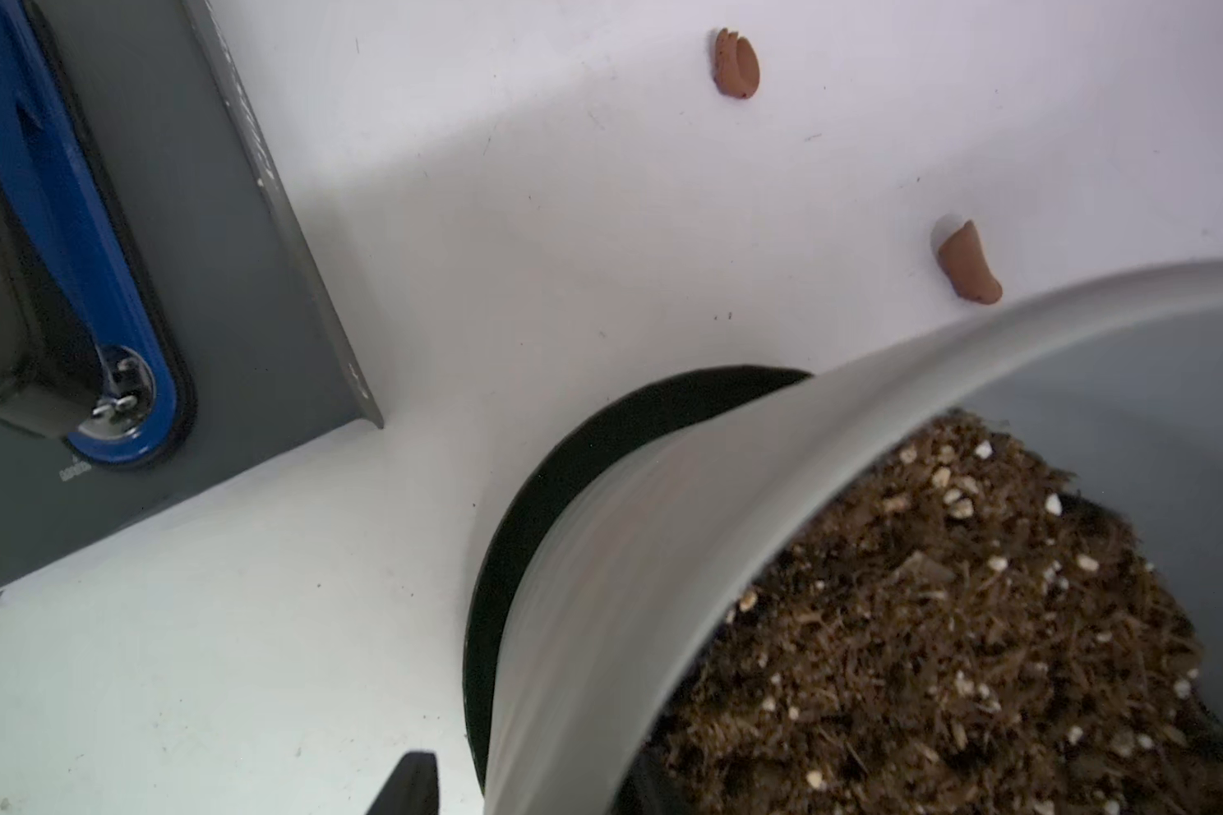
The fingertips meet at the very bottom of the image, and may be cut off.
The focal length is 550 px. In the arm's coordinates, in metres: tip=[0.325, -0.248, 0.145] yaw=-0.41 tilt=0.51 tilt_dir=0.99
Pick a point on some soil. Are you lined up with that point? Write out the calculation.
Soil: pixel (955, 764)
Where the gripper would land: (532, 777)
Error right in the picture: about 0.118 m
Error up in the picture: about -0.024 m (measured parallel to the ground, though from here the point appears above the landing spot)
Picture right, in the arm's axes = (cos(yaw), sin(yaw)) = (cos(-0.41), sin(-0.41)) = (0.917, -0.399)
Picture up, in the arm's axes = (-sin(yaw), cos(yaw)) = (0.399, 0.917)
Move = error right * picture right + error up * picture up = 0.118 * (0.917, -0.399) + (-0.024) * (0.399, 0.917) = (0.099, -0.069) m
New position = tip + move = (0.325, -0.248) + (0.099, -0.069) = (0.424, -0.317) m
Length of the move = sqrt(0.099^2 + (-0.069)^2) = 0.121 m
Lined up (within 0.02 m)? 0.121 >= 0.02, so no
